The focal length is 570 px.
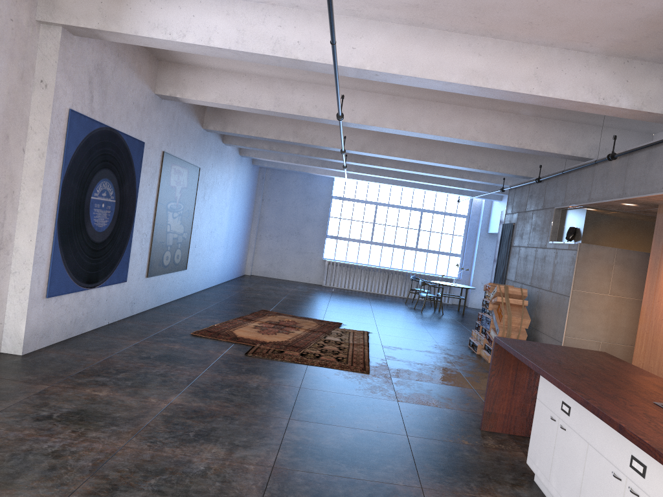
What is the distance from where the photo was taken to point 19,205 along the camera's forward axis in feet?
19.7

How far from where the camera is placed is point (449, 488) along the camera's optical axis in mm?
4263

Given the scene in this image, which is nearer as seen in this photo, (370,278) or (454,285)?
(454,285)

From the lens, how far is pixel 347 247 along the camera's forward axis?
755 inches

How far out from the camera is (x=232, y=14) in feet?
19.2

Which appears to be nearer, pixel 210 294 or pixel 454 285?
pixel 210 294

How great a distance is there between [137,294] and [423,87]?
5755mm

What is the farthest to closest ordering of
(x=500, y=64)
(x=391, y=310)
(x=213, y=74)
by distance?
(x=391, y=310) → (x=213, y=74) → (x=500, y=64)

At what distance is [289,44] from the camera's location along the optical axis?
5.86 metres

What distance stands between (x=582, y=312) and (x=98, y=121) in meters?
7.09

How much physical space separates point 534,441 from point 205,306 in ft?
25.7

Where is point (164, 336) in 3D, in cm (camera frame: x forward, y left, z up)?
(795, 265, -105)

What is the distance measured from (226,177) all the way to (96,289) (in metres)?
7.03

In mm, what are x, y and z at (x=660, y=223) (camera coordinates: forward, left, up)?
(7177, -3815, 469)

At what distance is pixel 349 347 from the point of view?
29.5 feet

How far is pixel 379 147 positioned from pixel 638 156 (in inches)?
220

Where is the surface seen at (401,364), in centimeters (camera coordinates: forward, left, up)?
(843, -67, -151)

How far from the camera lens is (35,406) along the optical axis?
15.4 feet

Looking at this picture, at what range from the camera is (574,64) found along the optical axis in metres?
5.89

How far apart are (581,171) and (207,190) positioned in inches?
305

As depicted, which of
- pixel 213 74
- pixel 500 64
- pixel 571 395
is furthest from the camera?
pixel 213 74

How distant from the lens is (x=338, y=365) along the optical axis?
767 cm

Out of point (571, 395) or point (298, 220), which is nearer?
point (571, 395)
